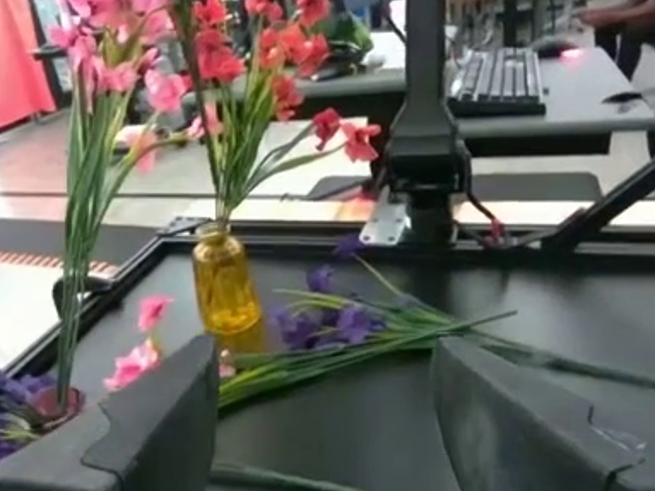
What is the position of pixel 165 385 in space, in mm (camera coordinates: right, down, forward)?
(-24, 20, 78)

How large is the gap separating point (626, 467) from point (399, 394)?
1.386ft

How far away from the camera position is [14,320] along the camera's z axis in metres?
2.247

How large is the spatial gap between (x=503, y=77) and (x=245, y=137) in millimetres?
731

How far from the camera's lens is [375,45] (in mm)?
1100

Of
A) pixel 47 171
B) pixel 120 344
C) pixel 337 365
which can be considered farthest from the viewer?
pixel 47 171

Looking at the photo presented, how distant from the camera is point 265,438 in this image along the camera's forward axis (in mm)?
436

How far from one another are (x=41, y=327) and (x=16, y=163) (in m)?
2.907

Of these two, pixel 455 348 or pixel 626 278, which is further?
pixel 626 278

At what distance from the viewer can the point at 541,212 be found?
72.7 centimetres

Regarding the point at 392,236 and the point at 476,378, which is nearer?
the point at 476,378

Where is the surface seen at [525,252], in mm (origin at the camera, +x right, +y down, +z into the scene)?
(219, 8, 638)

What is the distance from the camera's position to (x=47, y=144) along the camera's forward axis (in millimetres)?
4916

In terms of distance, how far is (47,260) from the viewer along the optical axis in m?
2.740

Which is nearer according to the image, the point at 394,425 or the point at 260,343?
the point at 394,425

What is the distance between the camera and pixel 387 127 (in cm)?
98.4

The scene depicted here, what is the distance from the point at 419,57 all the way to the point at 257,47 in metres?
0.206

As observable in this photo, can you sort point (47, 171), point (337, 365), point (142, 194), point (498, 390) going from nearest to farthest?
point (498, 390)
point (337, 365)
point (142, 194)
point (47, 171)

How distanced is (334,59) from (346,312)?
2.190ft

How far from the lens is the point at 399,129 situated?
620 mm

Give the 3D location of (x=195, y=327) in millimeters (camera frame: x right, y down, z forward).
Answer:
(-143, 89, 587)

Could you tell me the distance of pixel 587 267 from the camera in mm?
614

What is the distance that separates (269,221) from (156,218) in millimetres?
2549
